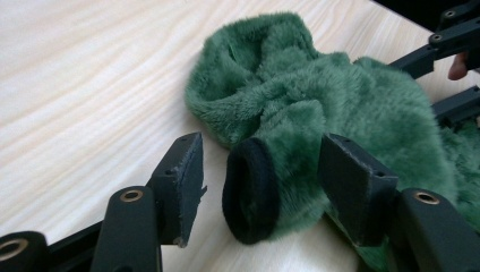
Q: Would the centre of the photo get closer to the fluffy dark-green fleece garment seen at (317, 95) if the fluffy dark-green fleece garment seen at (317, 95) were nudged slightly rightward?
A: No
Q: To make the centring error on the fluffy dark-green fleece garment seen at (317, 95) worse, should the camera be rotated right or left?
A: Left
